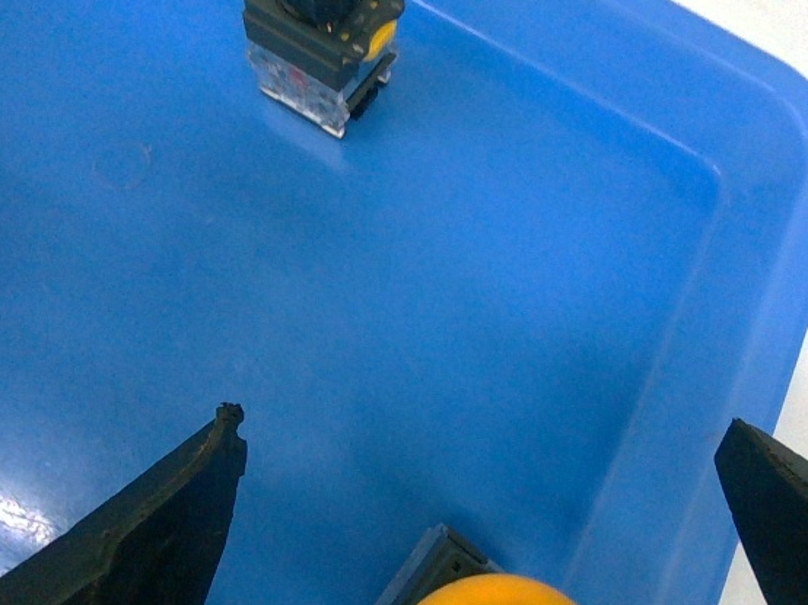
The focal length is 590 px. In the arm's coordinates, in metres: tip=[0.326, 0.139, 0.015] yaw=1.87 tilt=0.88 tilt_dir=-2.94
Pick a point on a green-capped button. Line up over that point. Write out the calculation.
Green-capped button: pixel (314, 32)
Spot straight below the gripper: (440, 466)
Offset right in the picture ≈ -0.039 m
Offset up in the picture ≈ 0.104 m
Picture right, in the arm's axes = (cos(yaw), sin(yaw)) = (cos(1.87), sin(1.87)) = (-0.295, 0.956)
Picture up, in the arm's axes = (-sin(yaw), cos(yaw)) = (-0.956, -0.295)
Move = offset right × picture right + offset up × picture up = -0.039 × (-0.295, 0.956) + 0.104 × (-0.956, -0.295) = (-0.088, -0.068) m
Goal = tip + move = (0.326, 0.139) + (-0.088, -0.068) = (0.238, 0.071) m
Length of the move = √((-0.088)² + (-0.068)²) = 0.111 m
Lined up before the move (within 0.02 m)? 0.111 ≥ 0.02, so no
